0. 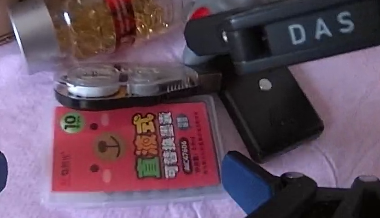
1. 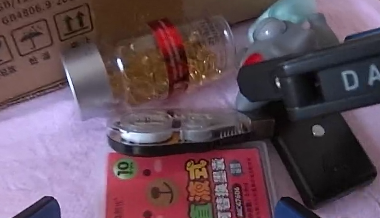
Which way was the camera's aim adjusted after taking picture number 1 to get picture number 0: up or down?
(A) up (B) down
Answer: B
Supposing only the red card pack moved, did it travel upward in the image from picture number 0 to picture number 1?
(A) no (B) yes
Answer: A
